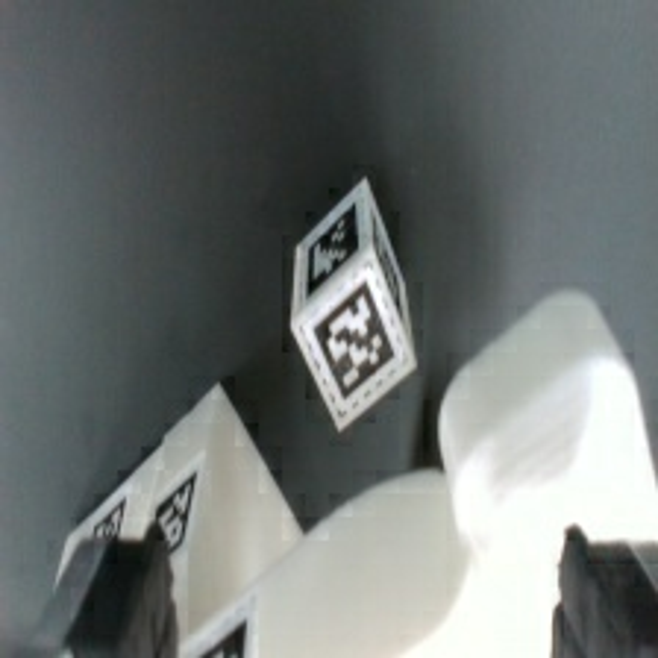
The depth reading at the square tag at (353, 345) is 15 centimetres.
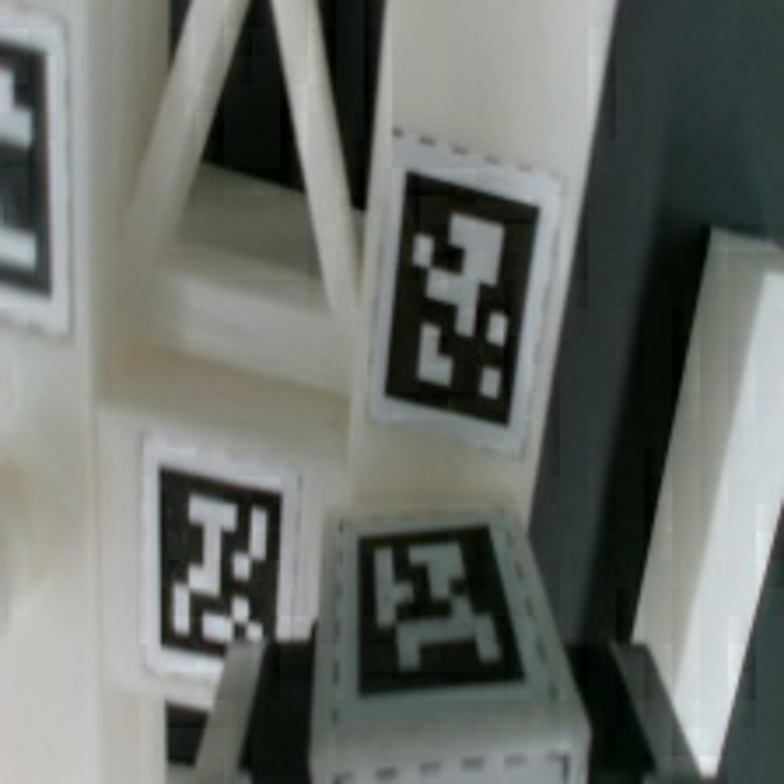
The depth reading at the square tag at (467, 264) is 9 centimetres.
